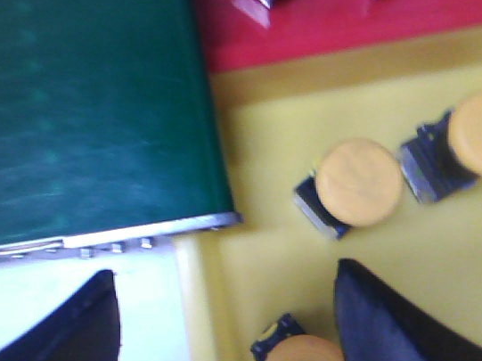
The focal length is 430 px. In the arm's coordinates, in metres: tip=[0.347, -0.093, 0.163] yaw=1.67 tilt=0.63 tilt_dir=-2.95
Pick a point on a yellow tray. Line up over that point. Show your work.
Yellow tray: pixel (443, 251)
Going straight down, the gripper lands at: (246, 298)
Error right in the picture ≈ 0.116 m
Error up in the picture ≈ 0.023 m
Picture right, in the arm's axes = (cos(yaw), sin(yaw)) = (cos(1.67), sin(1.67)) = (-0.099, 0.995)
Picture up, in the arm's axes = (-sin(yaw), cos(yaw)) = (-0.995, -0.099)
Move = error right × picture right + error up × picture up = 0.116 × (-0.099, 0.995) + 0.023 × (-0.995, -0.099) = (-0.034, 0.113) m
Goal = tip + move = (0.347, -0.093) + (-0.034, 0.113) = (0.313, 0.020) m
Length of the move = √((-0.034)² + 0.113²) = 0.118 m
Lined up already (within 0.02 m)? 0.118 ≥ 0.02, so no
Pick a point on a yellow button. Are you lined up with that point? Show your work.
Yellow button: pixel (478, 126)
Going straight down, the gripper lands at: (246, 298)
Error right in the picture ≈ 0.110 m
Error up in the picture ≈ 0.071 m
Picture right, in the arm's axes = (cos(yaw), sin(yaw)) = (cos(1.67), sin(1.67)) = (-0.099, 0.995)
Picture up, in the arm's axes = (-sin(yaw), cos(yaw)) = (-0.995, -0.099)
Move = error right × picture right + error up × picture up = 0.110 × (-0.099, 0.995) + 0.071 × (-0.995, -0.099) = (-0.082, 0.102) m
Goal = tip + move = (0.347, -0.093) + (-0.082, 0.102) = (0.265, 0.009) m
Length of the move = √((-0.082)² + 0.102²) = 0.131 m
Lined up (within 0.02 m)? 0.131 ≥ 0.02, so no
